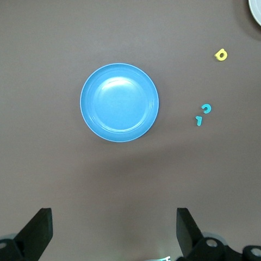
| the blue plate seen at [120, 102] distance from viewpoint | 0.547 m |
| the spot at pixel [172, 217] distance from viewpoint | 0.622 m |
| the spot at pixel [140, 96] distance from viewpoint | 0.543 m |
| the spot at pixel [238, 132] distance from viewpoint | 0.568 m |
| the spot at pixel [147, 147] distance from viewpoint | 0.577 m |
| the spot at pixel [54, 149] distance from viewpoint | 0.580 m |
